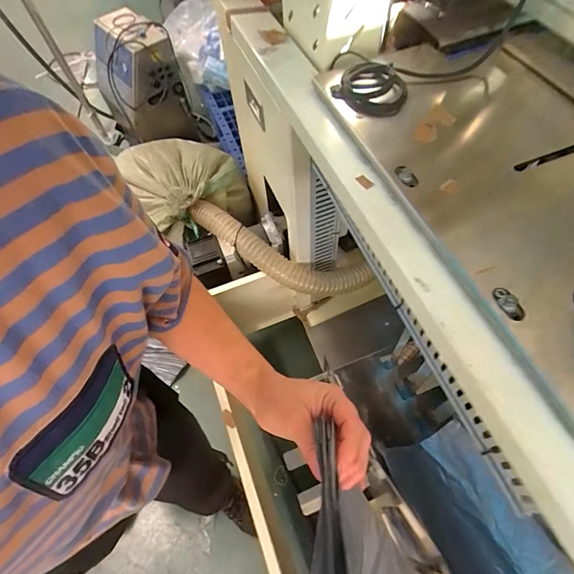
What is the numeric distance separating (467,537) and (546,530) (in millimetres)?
108

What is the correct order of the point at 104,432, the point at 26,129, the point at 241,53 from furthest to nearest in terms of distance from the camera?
the point at 241,53, the point at 104,432, the point at 26,129

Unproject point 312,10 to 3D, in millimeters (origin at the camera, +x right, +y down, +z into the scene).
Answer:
(36, -398, 528)

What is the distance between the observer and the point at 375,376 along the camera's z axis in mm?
863

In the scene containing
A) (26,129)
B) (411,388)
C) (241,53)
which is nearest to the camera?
(26,129)

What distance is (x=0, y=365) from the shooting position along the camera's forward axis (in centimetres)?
19.6

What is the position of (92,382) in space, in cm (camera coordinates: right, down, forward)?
(-13.9, 6.8, 26.2)

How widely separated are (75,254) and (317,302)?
0.982 metres

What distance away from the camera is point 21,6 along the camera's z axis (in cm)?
103.4

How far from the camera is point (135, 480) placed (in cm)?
41.6

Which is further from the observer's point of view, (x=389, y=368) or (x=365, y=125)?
(x=389, y=368)

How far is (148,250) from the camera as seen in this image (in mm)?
252

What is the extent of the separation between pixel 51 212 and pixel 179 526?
1163 mm

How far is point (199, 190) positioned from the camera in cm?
96.3

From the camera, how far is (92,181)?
0.211m

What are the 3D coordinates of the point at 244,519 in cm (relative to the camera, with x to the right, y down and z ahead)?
(-11.7, 63.9, 100.5)

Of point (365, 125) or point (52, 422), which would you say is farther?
point (365, 125)

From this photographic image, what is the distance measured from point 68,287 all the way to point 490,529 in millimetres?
638

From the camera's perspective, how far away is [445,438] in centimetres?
60.9

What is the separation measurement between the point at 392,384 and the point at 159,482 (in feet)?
1.836

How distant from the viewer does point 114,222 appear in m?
0.224

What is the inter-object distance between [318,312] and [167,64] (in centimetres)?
98.0

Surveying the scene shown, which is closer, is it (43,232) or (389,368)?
(43,232)
